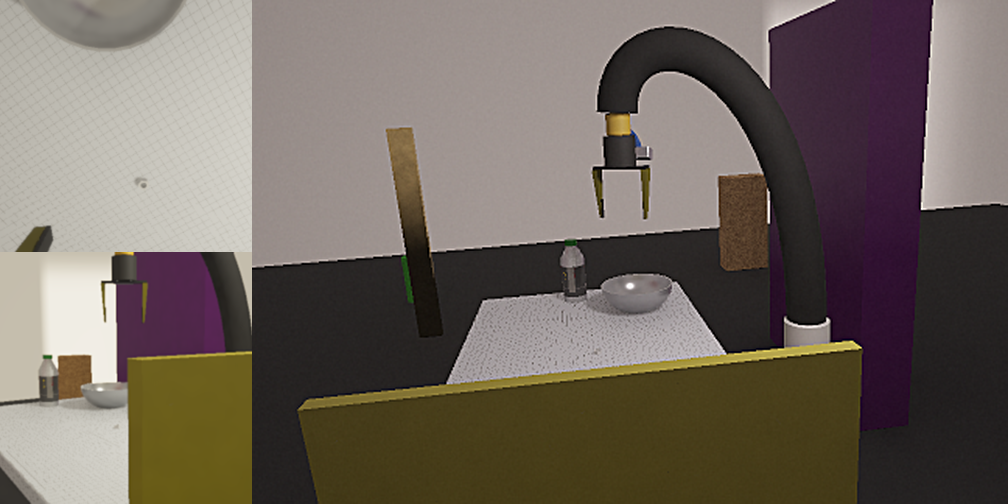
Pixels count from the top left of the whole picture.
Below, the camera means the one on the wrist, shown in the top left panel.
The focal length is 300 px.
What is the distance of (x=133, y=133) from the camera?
0.379 metres

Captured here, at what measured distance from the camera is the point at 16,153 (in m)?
0.403

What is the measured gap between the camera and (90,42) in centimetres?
30.2

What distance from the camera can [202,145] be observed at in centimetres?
37.5

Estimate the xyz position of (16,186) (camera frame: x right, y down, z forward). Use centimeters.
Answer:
(-14.4, 8.1, 42.0)

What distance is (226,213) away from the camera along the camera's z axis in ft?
1.331

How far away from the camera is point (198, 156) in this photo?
38.1 centimetres

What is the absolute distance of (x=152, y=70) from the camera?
0.350 meters

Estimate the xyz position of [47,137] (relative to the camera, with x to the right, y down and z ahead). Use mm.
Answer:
(-97, 15, 391)

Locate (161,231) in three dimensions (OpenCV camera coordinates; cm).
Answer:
(5.1, 15.0, 42.5)

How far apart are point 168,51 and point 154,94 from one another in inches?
2.03

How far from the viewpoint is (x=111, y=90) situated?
0.363 meters

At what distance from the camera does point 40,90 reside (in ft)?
1.217
